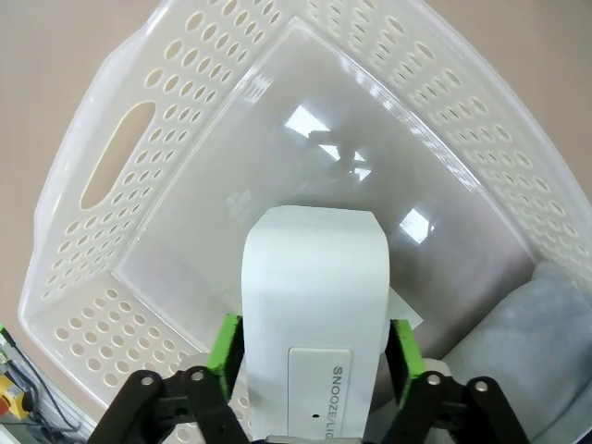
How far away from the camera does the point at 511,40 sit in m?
0.14

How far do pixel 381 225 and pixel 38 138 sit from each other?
0.24m

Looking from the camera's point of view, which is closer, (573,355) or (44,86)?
(573,355)

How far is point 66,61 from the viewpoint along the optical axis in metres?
0.17

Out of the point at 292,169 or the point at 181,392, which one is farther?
the point at 292,169

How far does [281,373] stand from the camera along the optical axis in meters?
0.10

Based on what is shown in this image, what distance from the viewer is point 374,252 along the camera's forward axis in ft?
0.33

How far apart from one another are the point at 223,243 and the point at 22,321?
125 millimetres

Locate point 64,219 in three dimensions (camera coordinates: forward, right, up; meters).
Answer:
(0.117, -0.098, 0.004)

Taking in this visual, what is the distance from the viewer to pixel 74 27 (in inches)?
6.39

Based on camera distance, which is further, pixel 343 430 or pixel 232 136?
pixel 232 136

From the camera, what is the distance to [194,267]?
7.53 inches

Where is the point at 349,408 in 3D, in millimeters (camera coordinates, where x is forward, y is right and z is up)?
(105, 19, -63)

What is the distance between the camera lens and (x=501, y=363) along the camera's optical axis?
13.1 centimetres

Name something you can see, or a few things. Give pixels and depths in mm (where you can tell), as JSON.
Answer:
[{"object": "small white box", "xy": [314, 278], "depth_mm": 96}, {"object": "grey pouch", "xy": [527, 334], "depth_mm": 128}, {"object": "basket", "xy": [121, 166]}]

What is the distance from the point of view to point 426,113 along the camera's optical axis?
145mm

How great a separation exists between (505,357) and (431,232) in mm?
76

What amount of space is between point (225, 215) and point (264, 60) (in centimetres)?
8.5
